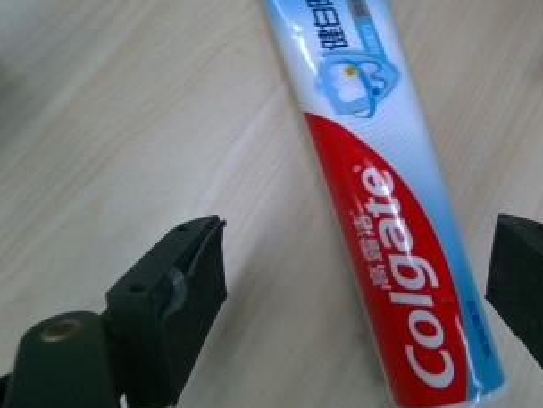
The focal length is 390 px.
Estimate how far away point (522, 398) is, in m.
0.154
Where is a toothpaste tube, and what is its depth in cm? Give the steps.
Location: (336, 40)
Edge pixels: (340, 224), (445, 191)
Size in pixels = √((445 - 340)² + (224 - 191)²) = 110 px
Real size ≈ 3.8 cm
Depth = focal length · real size / size in pixels = 390 · 3.8 / 110 = 13.5 cm
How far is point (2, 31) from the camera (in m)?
0.146
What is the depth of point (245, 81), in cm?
15.9
